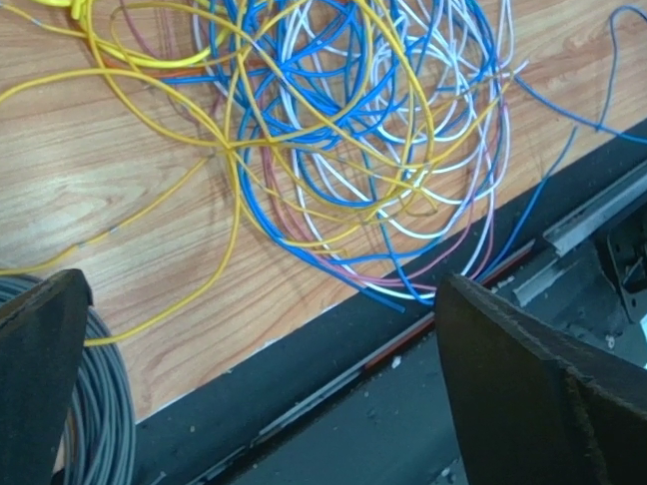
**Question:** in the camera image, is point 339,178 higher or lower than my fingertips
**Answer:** higher

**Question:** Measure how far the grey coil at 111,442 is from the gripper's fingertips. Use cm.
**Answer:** 11.0 cm

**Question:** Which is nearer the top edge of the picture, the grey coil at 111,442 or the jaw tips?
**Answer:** the jaw tips

